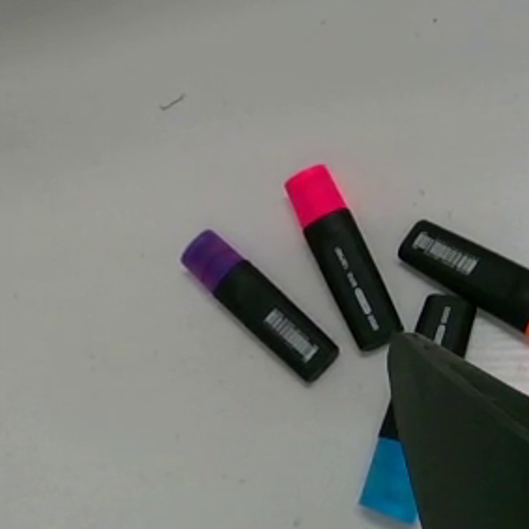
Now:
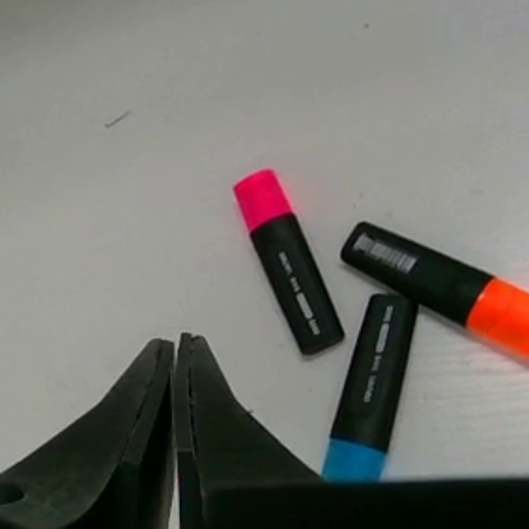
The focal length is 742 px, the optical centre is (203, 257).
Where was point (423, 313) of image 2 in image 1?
[481, 316]
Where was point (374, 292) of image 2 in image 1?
[431, 292]
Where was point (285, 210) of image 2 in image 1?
[339, 206]
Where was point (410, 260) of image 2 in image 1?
[470, 262]
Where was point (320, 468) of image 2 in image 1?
[367, 467]
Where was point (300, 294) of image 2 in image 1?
[357, 289]
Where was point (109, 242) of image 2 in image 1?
[159, 225]
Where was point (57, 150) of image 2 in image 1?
[110, 130]
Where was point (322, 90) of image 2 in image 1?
[386, 84]
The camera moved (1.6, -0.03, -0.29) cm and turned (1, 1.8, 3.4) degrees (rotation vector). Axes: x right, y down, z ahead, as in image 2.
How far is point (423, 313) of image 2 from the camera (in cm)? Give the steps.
Match in image 1: (481, 316)
Lens distortion: small
Without the rotation = (481, 316) rotated by (-1, -1.8, -3.4) degrees = (458, 313)
Shift in x = 458 - 423 = 35 px
Pixels from centre = 458 - 203 = 255 px
Depth = (focal length * move right - pixels from centre * move ahead) / shift = (742 * 1.6 - 255 * (-0.29)) / 35 = (1187.2 - (-73.95)) / 35 = 1261.15 / 35 = 36.0 cm
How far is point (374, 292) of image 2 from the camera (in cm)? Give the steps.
Match in image 1: (431, 292)
Lens distortion: small
Without the rotation = (431, 292) rotated by (-1, -1.8, -3.4) degrees = (408, 292)
Shift in x = 408 - 374 = 34 px
Pixels from centre = 408 - 203 = 205 px
Depth = (focal length * move right - pixels from centre * move ahead) / shift = (742 * 1.6 - 205 * (-0.29)) / 34 = (1187.2 - (-59.45)) / 34 = 1246.65 / 34 = 36.7 cm
